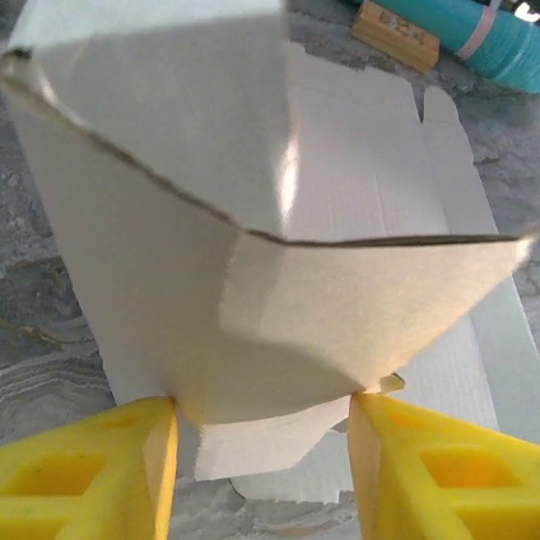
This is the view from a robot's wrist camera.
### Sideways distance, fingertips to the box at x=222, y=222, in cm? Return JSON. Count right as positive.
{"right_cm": -0.4}

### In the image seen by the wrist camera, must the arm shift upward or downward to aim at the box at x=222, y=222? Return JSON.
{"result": "up"}

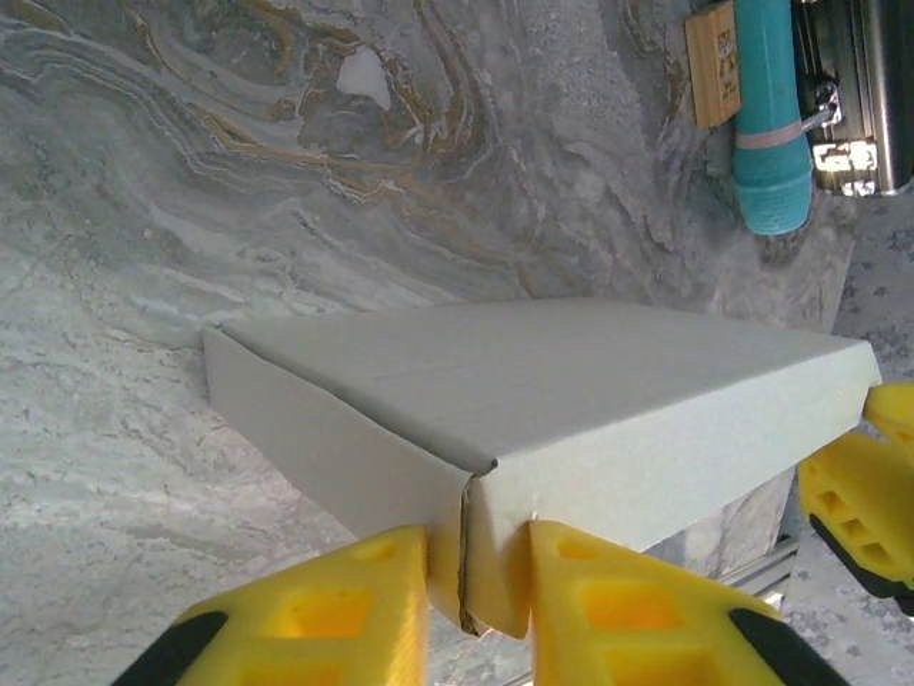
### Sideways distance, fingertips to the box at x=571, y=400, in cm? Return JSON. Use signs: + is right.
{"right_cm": 2.1}

